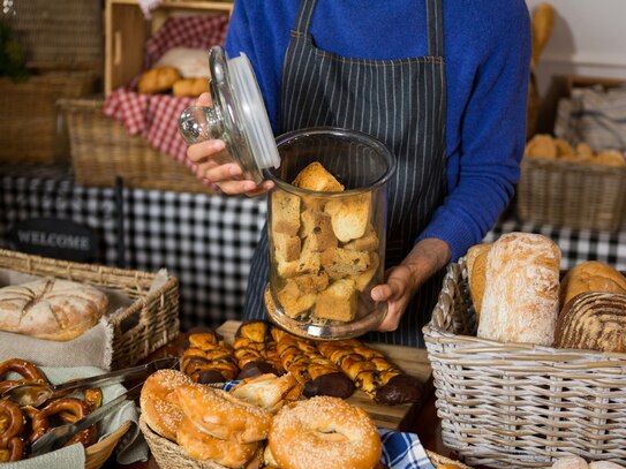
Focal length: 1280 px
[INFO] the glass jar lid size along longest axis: 0.17 metres
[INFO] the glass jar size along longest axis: 0.27 metres
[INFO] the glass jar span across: 0.16 metres
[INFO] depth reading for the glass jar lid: 1.57 metres
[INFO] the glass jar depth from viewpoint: 1.64 metres
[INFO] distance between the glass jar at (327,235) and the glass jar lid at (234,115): 0.20 metres
